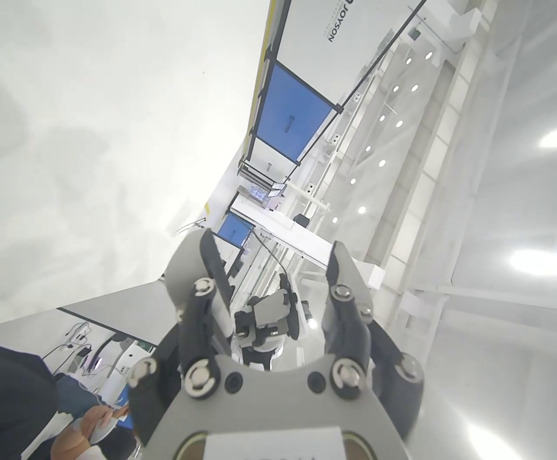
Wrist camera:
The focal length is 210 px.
Does the camera see pixel (371, 95) from a shorter distance than pixel (387, 187)?
1. No
2. Yes
Answer: 1. No
Of the two, pixel (446, 59) and pixel (158, 68), which is closest to the camera?
1. pixel (446, 59)
2. pixel (158, 68)
Answer: 2. pixel (158, 68)
From this vantage point, how far off is pixel (373, 205)?
1. 4.29 metres
2. 2.01 metres
Answer: 1. 4.29 metres
How far off is pixel (156, 317) from whoever took this picture?
1. 0.76 metres
2. 0.54 metres
3. 0.38 metres
4. 1.07 metres
Answer: 4. 1.07 metres
How far away from the viewer does pixel (462, 312) sit?
1. 2.69 metres
2. 4.78 metres
Answer: 1. 2.69 metres
Using depth, how far is pixel (387, 187) from pixel (462, 312)?
1. 2.61 metres
2. 4.55 metres
Answer: 1. 2.61 metres
So how far is pixel (158, 68) from pixel (371, 95)?
1. 12.39 metres
2. 4.43 metres
3. 7.41 metres
Answer: 3. 7.41 metres
